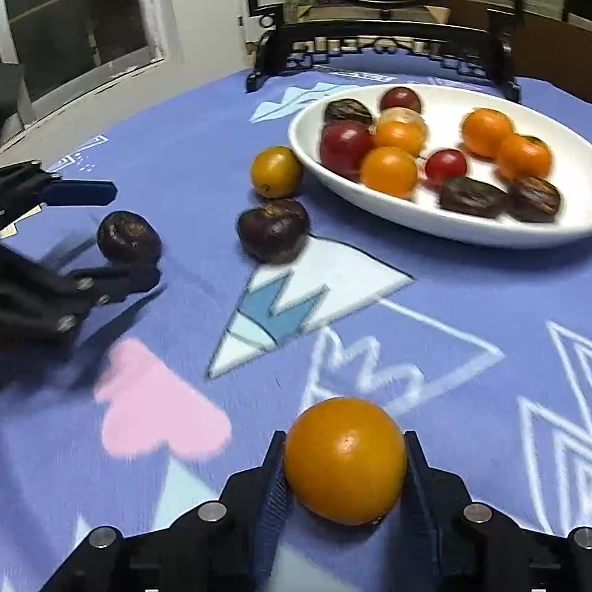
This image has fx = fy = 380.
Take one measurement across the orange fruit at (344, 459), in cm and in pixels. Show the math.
Physical size ≈ 3.8 cm
Edges: (329, 521), (360, 398)
Size in pixels = √((360 − 329)² + (521 − 398)²) = 127 px
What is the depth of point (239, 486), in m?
0.091
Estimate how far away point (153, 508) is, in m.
0.122
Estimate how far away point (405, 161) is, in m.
0.194
